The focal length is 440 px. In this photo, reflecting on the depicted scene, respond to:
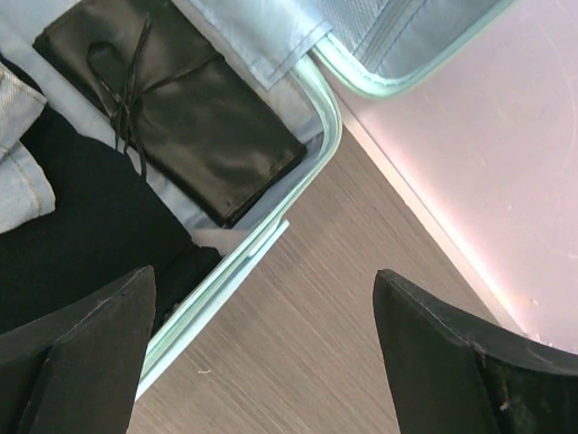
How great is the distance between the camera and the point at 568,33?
0.348m

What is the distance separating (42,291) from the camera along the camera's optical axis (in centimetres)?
26.4

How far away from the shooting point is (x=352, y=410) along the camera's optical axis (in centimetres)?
46.7

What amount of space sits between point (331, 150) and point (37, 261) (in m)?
0.230

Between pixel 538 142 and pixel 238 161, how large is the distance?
282mm

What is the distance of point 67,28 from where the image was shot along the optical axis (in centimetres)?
36.5

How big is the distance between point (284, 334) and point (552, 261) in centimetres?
31.3

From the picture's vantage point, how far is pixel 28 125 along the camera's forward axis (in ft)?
0.868

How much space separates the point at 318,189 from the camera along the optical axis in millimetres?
497

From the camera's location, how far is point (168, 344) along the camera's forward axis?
279 millimetres

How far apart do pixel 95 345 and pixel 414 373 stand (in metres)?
0.076

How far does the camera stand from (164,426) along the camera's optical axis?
382 millimetres

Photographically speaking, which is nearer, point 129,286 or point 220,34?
point 129,286

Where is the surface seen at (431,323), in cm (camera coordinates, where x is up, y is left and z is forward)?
(-2.3, -3.1, 9.8)

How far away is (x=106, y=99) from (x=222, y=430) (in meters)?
0.316

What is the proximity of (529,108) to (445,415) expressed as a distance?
392 millimetres

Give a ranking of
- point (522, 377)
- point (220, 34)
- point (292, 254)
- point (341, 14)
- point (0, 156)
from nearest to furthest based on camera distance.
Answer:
1. point (522, 377)
2. point (0, 156)
3. point (341, 14)
4. point (220, 34)
5. point (292, 254)

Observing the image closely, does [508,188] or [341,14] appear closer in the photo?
[341,14]

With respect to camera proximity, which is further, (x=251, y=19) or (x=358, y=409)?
(x=358, y=409)

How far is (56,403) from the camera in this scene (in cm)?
7.9

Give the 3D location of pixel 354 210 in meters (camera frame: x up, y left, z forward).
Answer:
(0.007, -0.075, 0.512)

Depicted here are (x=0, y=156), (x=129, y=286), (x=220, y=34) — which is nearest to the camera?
(x=129, y=286)

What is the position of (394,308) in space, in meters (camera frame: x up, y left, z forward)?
(-0.026, -0.030, 0.126)
